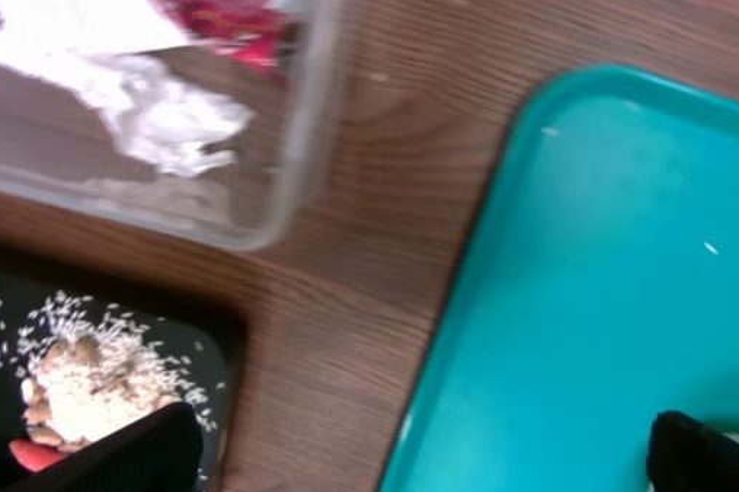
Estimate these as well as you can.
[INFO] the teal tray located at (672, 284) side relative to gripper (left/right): right
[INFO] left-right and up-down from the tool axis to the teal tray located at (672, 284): right: 0.15 meters, down: 0.06 meters
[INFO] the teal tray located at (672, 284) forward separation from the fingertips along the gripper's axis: 0.18 meters
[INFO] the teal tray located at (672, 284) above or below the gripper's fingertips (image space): above
